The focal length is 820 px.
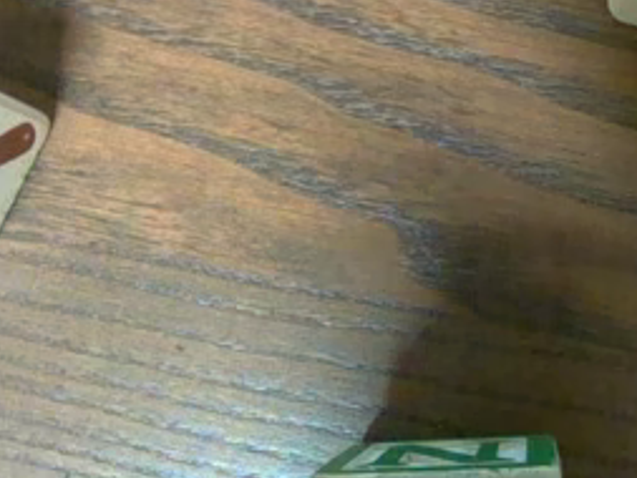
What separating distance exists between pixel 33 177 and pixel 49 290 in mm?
19

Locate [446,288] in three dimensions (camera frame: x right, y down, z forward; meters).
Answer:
(0.020, 0.008, 0.124)

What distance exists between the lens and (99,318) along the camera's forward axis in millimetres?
137

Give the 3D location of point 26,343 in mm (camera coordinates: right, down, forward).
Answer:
(-45, 17, 140)

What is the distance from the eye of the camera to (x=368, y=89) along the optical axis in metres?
0.131

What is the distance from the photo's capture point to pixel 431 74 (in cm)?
12.9

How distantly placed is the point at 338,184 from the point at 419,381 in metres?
0.033

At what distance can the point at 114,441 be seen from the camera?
13.4cm

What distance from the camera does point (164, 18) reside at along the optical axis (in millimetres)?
141

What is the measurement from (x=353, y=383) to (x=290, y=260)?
0.022 metres

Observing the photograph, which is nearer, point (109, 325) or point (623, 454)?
point (623, 454)

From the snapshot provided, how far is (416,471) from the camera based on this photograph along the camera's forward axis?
9.2cm

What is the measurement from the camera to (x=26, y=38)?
0.479 ft

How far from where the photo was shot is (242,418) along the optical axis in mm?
130

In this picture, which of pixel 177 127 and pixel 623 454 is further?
pixel 177 127

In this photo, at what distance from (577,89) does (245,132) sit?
53 mm

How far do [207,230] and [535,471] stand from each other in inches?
2.66

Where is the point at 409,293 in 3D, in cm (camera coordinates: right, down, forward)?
(1.4, 0.8, 12.5)

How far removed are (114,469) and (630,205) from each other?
90 mm

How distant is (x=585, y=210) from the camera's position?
4.74 inches
